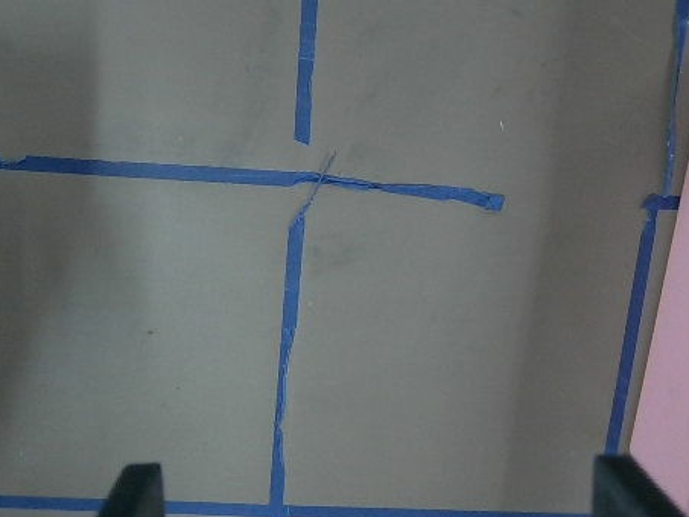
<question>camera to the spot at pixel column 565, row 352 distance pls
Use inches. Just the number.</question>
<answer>19.5</answer>
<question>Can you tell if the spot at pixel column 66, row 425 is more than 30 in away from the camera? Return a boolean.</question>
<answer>False</answer>
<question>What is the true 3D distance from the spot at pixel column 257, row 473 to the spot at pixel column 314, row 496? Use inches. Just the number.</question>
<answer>1.7</answer>
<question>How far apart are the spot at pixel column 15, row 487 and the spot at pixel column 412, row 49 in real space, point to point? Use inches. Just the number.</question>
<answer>15.6</answer>
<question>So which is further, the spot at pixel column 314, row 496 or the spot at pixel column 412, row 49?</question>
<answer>spot at pixel column 314, row 496</answer>
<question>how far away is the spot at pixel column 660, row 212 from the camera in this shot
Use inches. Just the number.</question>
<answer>18.7</answer>
